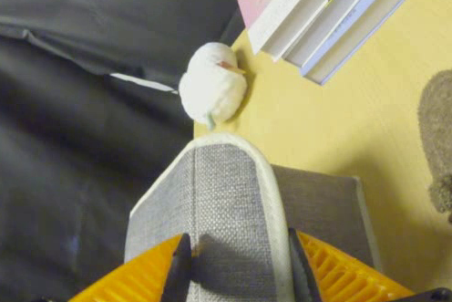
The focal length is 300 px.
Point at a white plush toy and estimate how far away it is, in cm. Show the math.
Pixel: (212, 85)
Edge pixels: (186, 71), (242, 99)
Apparent span = √((242 - 186)² + (99 - 71)²) = 63 px
Real span ≈ 11.3 cm
Depth = focal length × real span / apparent span = 300 × 11.3 / 63 = 53.8 cm
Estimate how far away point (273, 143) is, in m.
0.43
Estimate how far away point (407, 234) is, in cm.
21.4
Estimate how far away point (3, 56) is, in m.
0.65
